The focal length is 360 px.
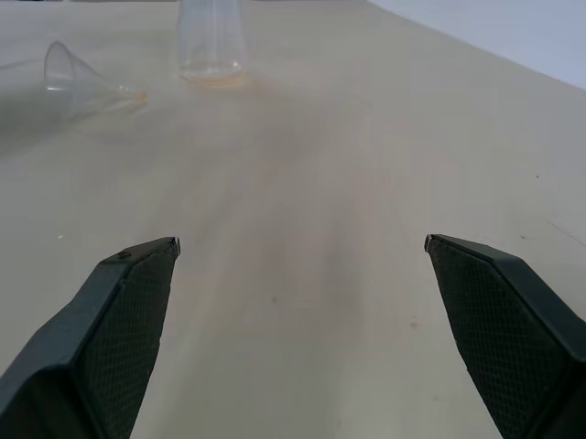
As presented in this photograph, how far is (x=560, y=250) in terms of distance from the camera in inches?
9.85

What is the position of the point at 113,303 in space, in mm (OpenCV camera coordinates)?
(-31, 15, 64)

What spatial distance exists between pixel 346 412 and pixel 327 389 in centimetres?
1.3

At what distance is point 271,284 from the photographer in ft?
0.671

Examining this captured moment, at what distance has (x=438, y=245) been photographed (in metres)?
0.097

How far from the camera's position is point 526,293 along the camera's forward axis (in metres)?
0.065

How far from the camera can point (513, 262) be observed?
7.3 cm

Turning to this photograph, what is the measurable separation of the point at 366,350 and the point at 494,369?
0.362 ft

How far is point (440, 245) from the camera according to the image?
0.095 metres

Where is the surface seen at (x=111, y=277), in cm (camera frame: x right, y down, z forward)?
(-3.4, 1.1, 7.0)

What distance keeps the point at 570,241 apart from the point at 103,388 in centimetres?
30.8

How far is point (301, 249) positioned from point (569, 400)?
17.6cm

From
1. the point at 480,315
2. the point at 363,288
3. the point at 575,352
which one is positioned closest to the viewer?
the point at 575,352

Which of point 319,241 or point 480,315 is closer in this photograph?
point 480,315

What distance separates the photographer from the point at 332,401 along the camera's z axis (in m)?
0.159

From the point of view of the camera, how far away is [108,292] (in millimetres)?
66

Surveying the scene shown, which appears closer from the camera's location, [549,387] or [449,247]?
[549,387]
